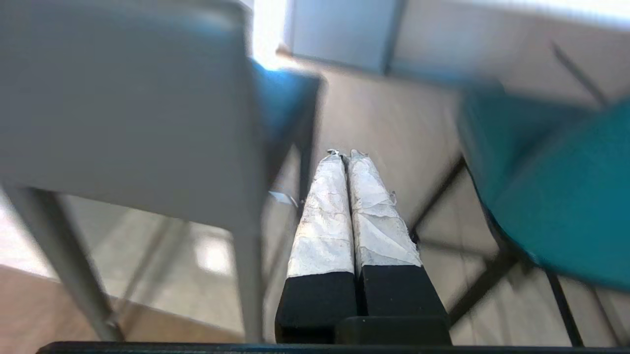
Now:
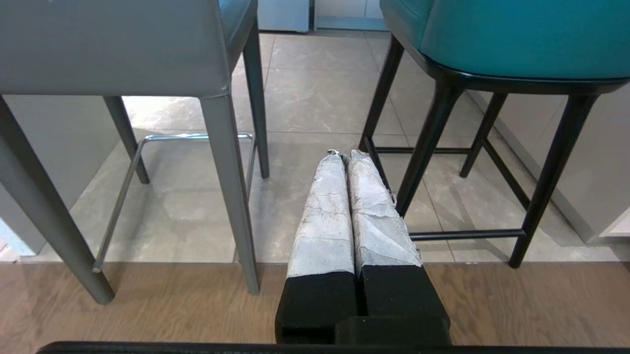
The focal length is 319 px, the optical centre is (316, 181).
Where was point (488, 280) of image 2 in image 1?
out of view
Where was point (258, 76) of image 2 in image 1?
[310, 154]
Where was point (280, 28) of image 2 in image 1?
[353, 67]
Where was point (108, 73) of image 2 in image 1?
[141, 198]
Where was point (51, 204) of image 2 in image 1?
[79, 268]
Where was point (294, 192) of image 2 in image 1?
hidden
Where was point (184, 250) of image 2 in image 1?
[201, 307]
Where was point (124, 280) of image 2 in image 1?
[137, 327]
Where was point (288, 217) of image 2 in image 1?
hidden
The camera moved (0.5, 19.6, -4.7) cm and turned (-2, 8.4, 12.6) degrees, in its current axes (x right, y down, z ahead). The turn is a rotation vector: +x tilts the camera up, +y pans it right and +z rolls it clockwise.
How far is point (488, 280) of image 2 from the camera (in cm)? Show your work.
In image 1: out of view, so can't triangulate
Depth by eye: about 85.3 cm
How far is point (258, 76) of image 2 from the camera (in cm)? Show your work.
In image 1: (310, 154)
Lens distortion: small
Corrected for the turn = (310, 154) rotated by (2, -8.4, -12.6) degrees = (256, 150)
Parallax in y = 150 - 76 = 74 px
Pixels from centre = 150 - 181 = -31 px
Depth = (focal length * move down - pixels from centre * move ahead) / parallax = (319 * 19.6 - (-31) * (-4.7)) / 74 = (6252.4 - 145.7) / 74 = 6106.7 / 74 = 82.5 cm
